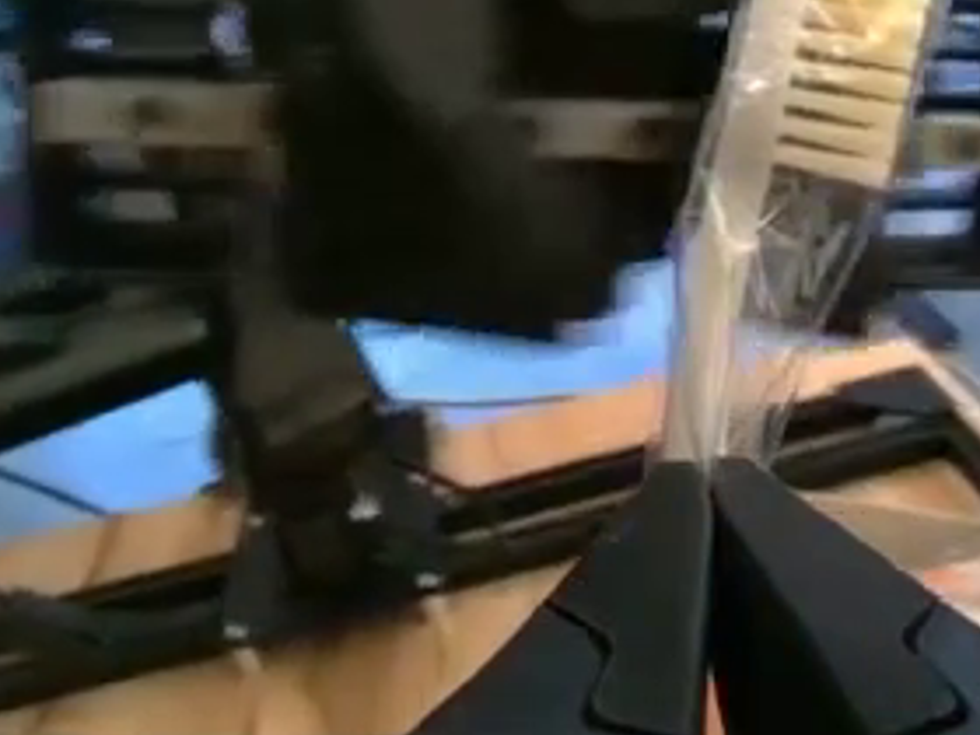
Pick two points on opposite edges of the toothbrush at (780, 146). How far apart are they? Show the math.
True span ≈ 1.7 cm
Edge pixels: (714, 130), (890, 173)
Span in the image = sqrt((890 - 714)^2 + (173 - 130)^2) = 181 px
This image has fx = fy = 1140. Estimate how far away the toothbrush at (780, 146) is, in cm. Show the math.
Distance from the camera = focal length * true span / span in the image = 1140 * 1.7 / 181 = 10.7 cm
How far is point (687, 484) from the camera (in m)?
0.098
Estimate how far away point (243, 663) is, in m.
0.620
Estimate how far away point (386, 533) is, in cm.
64.4
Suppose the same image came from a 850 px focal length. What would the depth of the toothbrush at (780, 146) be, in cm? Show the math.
Distance from the camera = focal length * true span / span in the image = 850 * 1.7 / 181 = 8.0 cm
